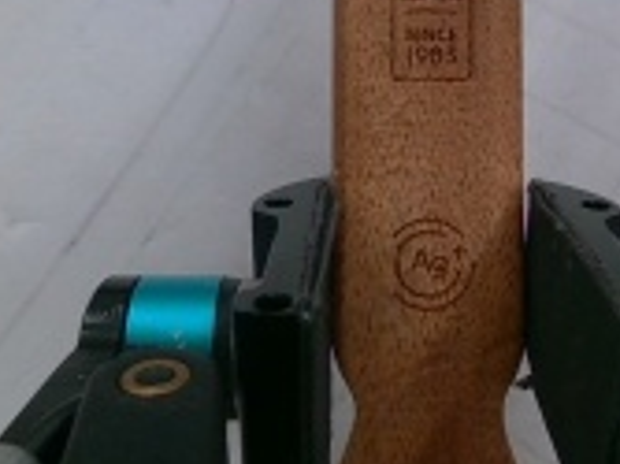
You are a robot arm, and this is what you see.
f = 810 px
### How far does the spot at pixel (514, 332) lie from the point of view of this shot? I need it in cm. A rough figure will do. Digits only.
9

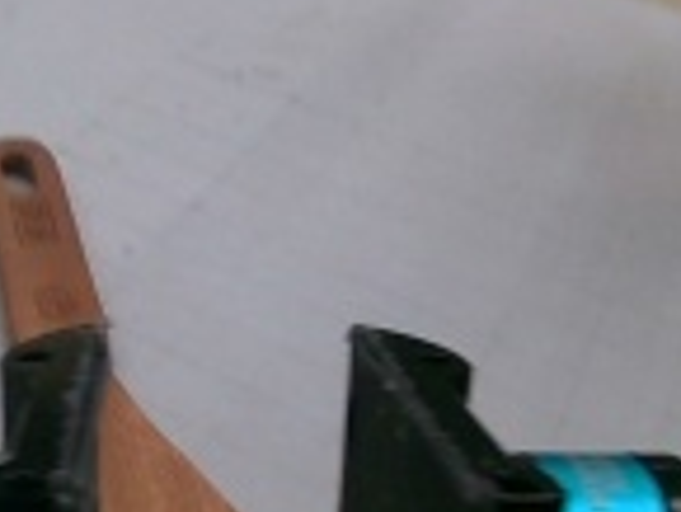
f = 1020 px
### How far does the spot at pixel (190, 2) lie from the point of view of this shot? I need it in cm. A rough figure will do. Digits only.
42

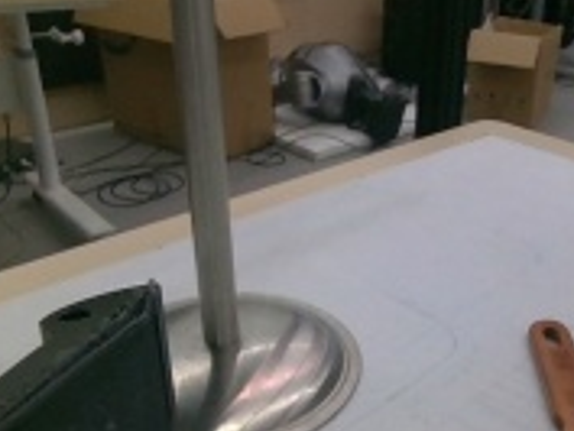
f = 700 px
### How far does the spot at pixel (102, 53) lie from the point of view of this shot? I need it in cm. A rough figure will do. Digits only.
268

